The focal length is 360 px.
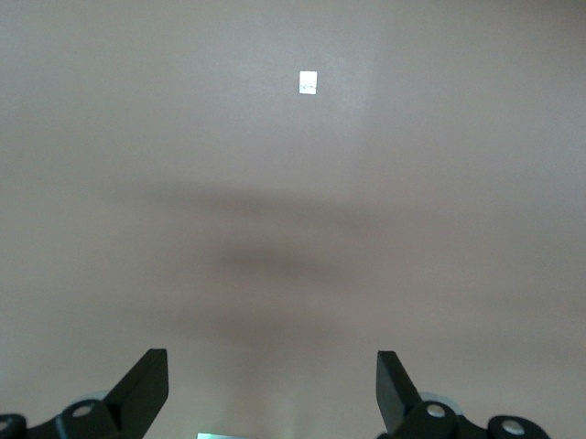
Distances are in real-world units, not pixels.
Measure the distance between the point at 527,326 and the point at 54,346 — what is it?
0.842m

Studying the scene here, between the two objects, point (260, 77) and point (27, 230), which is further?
point (27, 230)

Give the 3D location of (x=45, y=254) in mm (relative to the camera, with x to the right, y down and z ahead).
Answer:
(-409, 51, 574)

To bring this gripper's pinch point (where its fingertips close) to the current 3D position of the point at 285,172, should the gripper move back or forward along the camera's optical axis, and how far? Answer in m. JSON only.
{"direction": "forward", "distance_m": 0.379}

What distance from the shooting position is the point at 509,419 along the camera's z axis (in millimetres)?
100

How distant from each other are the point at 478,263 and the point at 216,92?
499mm

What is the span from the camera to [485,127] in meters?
0.530

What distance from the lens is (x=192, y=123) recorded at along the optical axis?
52.1cm

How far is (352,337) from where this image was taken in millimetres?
627

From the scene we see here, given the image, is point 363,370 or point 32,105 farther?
point 363,370

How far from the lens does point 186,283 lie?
1.943ft

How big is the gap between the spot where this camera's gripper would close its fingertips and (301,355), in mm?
503

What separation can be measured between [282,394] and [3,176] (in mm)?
589

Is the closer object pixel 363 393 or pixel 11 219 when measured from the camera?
pixel 11 219

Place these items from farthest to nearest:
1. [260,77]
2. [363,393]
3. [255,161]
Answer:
[363,393]
[255,161]
[260,77]

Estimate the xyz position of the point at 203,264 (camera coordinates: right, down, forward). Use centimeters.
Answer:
(-15.1, 6.8, 58.3)

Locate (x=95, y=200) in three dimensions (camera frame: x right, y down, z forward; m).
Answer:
(-0.313, -0.036, 0.551)

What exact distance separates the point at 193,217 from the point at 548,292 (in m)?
0.615

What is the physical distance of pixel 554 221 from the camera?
574 mm

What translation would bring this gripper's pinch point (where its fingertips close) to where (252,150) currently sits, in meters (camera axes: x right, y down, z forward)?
(-0.055, -0.172, 0.369)

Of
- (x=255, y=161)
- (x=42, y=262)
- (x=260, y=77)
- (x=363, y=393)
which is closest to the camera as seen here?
(x=260, y=77)

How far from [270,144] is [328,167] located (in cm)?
9.4

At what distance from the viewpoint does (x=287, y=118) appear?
0.521m

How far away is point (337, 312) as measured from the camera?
0.613 meters

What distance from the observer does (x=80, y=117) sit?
0.515 meters

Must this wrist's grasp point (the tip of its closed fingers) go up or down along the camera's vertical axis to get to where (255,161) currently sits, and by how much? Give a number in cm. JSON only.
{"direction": "up", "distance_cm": 15.6}

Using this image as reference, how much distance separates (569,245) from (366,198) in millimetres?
354
